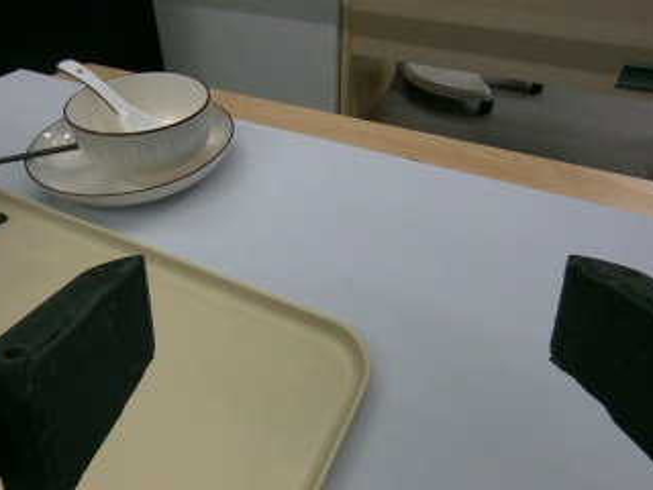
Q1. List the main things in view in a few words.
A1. Bowl, spoon, plate, tray, table, gripper fingers

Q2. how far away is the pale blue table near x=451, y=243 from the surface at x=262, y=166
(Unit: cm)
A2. 18.7

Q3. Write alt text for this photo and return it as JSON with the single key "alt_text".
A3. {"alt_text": "View between two dark gripper fingers of a tabletop with a tray, and a bowl and spoon resting on a plate."}

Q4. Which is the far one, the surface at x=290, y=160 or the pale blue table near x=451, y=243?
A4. surface at x=290, y=160

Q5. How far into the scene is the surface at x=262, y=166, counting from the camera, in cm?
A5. 41.2

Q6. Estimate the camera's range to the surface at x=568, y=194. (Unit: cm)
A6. 41.8

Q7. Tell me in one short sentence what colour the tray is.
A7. The tray is beige.

